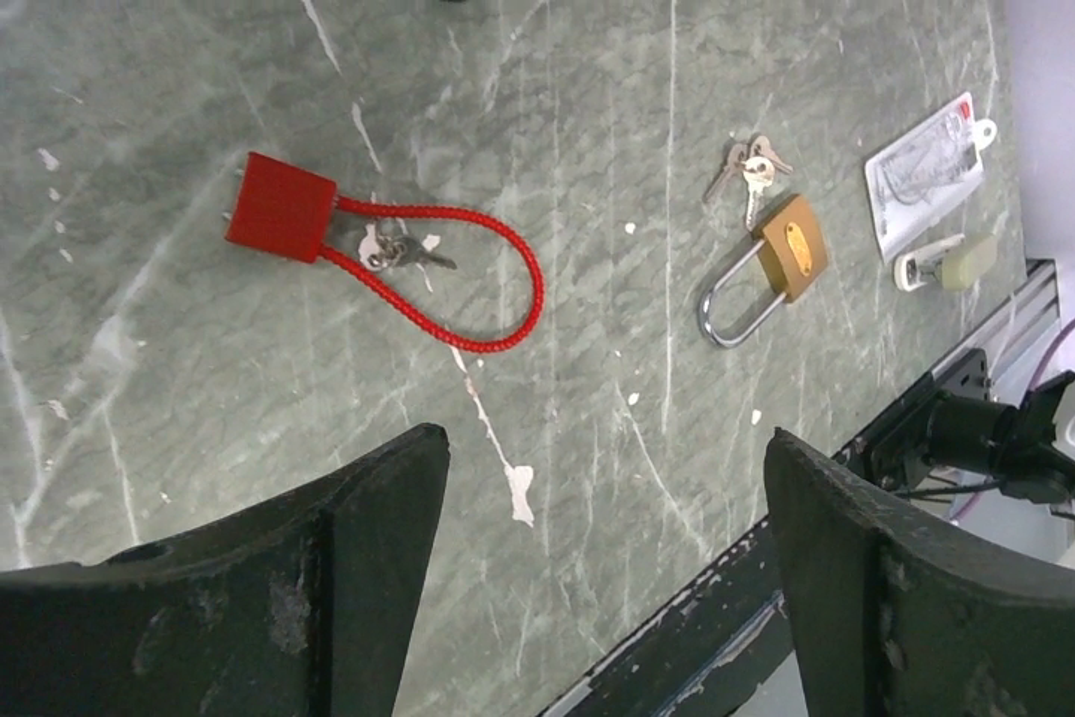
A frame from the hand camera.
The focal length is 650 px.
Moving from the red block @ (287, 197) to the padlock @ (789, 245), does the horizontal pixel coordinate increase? yes
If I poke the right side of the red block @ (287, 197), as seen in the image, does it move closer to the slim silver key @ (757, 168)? no
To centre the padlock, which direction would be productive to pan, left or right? right
